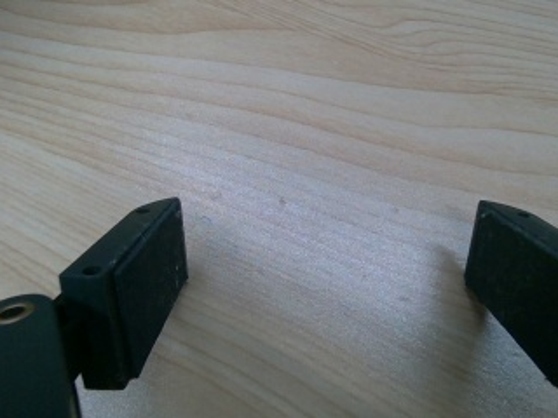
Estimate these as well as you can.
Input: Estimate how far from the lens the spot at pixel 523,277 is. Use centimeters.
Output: 6.9
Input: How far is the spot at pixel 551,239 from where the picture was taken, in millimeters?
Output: 67
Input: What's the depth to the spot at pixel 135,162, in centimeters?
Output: 12.1
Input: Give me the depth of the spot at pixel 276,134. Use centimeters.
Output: 12.4
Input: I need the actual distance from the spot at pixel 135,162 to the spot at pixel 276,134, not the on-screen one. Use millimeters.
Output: 46
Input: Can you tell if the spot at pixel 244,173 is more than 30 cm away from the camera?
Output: nope
